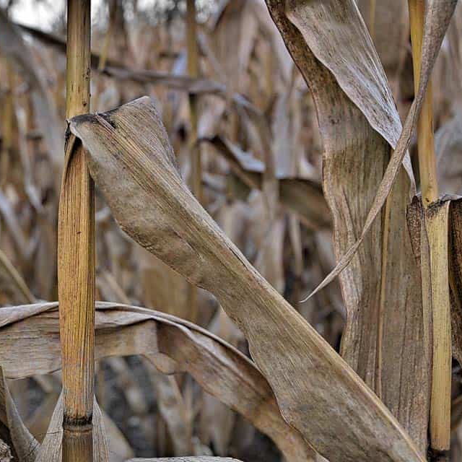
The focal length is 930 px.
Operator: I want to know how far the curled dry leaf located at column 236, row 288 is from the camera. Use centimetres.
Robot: 58.1 centimetres.
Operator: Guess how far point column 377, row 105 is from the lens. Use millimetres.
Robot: 641 millimetres.
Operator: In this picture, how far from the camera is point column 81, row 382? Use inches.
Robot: 23.6 inches.
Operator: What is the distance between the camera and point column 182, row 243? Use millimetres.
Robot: 572 millimetres.
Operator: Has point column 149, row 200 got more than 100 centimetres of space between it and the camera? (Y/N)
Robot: N.
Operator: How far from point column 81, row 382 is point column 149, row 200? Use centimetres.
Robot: 12.8 centimetres.
